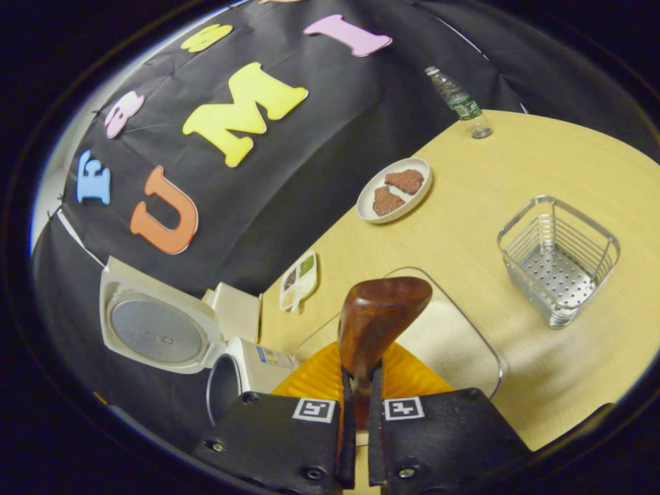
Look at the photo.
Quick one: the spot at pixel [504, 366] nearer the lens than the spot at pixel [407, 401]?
no
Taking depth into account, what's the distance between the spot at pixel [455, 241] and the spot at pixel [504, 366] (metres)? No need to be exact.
~0.22 metres
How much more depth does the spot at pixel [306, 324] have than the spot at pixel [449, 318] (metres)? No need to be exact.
~0.24 metres
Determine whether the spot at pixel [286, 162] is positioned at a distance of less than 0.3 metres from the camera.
no
